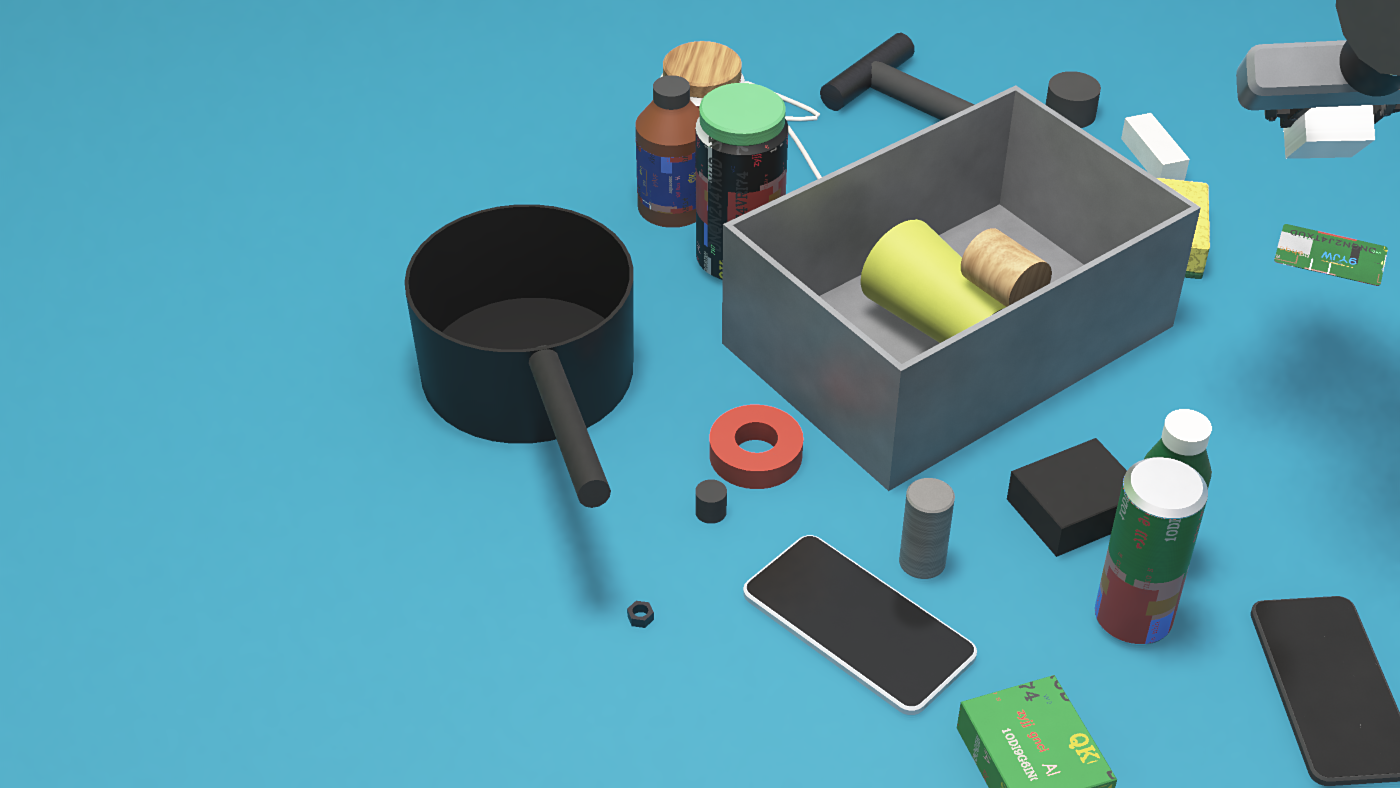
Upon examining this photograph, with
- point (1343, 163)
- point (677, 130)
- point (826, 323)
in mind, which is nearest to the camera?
point (826, 323)

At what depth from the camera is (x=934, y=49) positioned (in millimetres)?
1785

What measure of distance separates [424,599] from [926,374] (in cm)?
38.1

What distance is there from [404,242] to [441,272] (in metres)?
0.131

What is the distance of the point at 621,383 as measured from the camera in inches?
56.21

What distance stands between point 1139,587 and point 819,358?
11.40 inches

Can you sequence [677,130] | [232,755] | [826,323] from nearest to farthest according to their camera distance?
[232,755], [826,323], [677,130]

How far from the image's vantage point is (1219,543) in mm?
1335

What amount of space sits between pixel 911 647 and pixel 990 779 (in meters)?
0.114

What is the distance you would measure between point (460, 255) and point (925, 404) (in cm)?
38.8

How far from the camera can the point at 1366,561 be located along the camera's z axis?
1.323m

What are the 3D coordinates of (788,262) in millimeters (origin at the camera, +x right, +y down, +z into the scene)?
(69, -103, 1472)

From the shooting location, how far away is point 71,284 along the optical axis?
5.045 feet

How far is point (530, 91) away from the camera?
5.692 ft

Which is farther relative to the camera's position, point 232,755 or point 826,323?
point 826,323

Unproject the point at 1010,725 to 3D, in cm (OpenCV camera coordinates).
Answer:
(19.5, 20.9, 118.6)

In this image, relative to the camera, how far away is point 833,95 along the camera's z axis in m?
1.702

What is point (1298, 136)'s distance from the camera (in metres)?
1.305

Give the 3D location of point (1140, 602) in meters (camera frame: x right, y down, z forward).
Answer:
(0.289, 0.137, 1.235)

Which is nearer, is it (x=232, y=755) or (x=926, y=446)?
(x=232, y=755)

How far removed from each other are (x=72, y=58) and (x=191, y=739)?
2.690 ft

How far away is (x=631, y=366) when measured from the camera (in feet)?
4.748

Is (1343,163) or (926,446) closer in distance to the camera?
(926,446)
